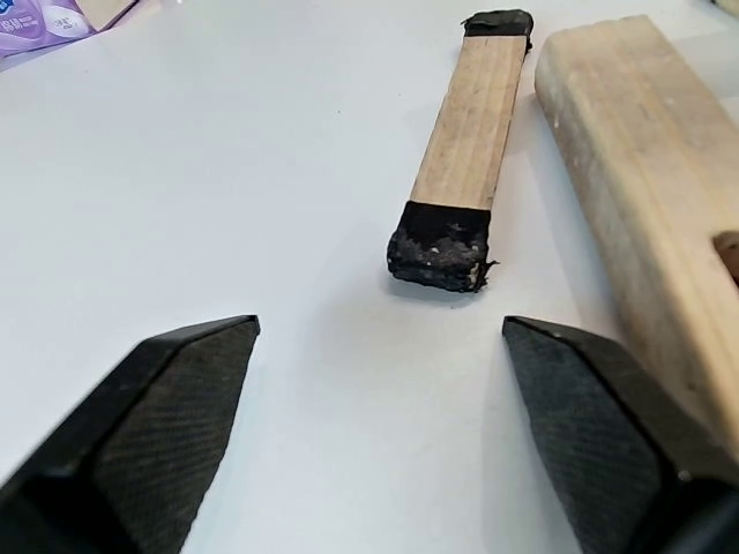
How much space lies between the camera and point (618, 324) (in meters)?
0.092

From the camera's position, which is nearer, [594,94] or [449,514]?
[449,514]

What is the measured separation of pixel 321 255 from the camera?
4.74 inches

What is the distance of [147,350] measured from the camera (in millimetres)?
66

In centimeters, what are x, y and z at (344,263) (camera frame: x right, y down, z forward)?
(-1.1, -1.3, 11.7)

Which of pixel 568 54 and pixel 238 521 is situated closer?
pixel 238 521

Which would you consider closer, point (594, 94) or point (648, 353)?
point (648, 353)

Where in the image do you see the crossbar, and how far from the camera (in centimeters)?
[469, 128], 12.4 centimeters

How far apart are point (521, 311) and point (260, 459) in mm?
81

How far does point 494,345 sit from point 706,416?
44 mm

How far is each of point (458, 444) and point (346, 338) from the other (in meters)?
0.042

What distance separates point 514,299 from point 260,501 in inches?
3.37

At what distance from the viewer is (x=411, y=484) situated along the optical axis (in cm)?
8.2

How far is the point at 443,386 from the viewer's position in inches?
3.67

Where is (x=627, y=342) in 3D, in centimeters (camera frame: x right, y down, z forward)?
(6.4, 1.0, 8.9)

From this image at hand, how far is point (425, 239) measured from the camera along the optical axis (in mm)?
104

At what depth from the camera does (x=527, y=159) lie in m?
0.126

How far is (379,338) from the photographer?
0.336 feet

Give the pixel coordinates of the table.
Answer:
(231, 173)
